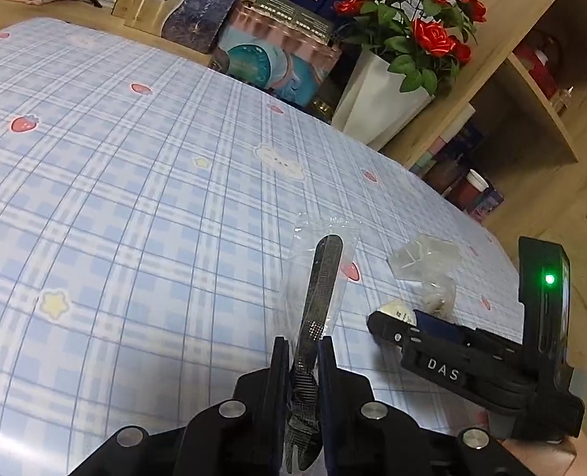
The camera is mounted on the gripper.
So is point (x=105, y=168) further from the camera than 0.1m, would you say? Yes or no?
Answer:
yes
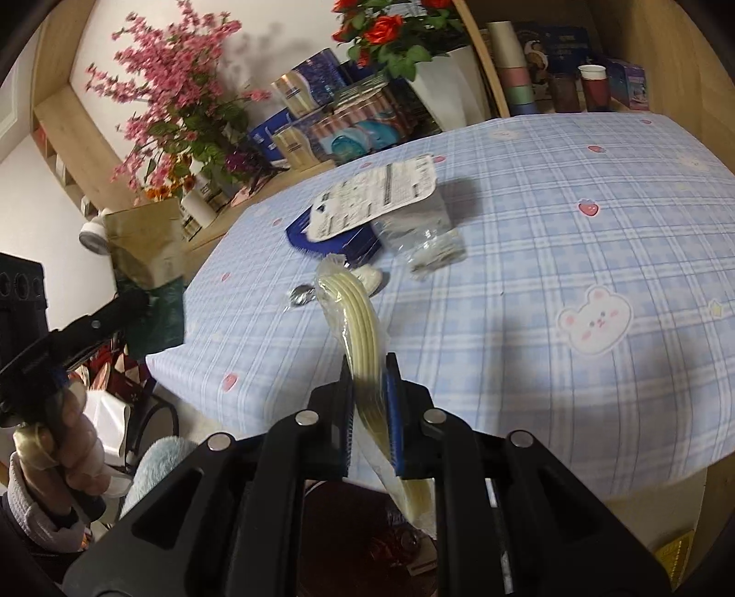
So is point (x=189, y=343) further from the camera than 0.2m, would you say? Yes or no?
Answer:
yes
